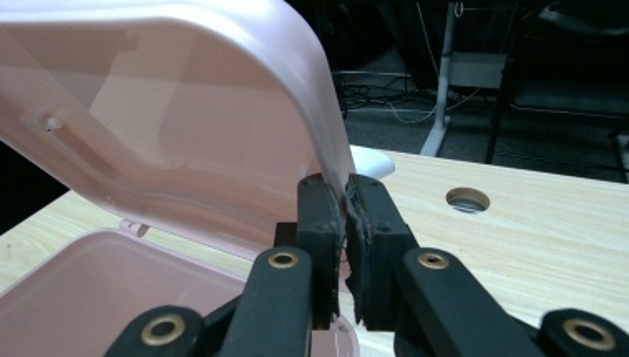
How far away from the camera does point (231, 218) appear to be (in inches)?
8.07

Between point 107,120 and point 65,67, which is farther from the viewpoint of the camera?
point 107,120

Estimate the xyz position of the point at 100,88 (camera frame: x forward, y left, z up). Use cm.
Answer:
(17.2, 10.4, 4.4)

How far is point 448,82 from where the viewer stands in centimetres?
156.9

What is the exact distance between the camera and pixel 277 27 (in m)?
0.087

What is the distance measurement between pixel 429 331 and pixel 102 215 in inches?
20.57

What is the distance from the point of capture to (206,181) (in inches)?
7.88

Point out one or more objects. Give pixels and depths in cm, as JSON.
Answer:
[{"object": "lid", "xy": [204, 107], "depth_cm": 16.0}]

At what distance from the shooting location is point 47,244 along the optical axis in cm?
44.1

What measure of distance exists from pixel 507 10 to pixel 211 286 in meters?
1.832

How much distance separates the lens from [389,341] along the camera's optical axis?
0.302 metres

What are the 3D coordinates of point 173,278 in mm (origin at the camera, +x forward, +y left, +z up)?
(247, 98, -69)

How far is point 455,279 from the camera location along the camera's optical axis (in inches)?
2.57

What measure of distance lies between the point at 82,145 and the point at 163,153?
60mm

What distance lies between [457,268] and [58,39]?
0.562 ft

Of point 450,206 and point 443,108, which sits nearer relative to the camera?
point 450,206

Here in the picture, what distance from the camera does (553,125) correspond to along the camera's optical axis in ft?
5.627
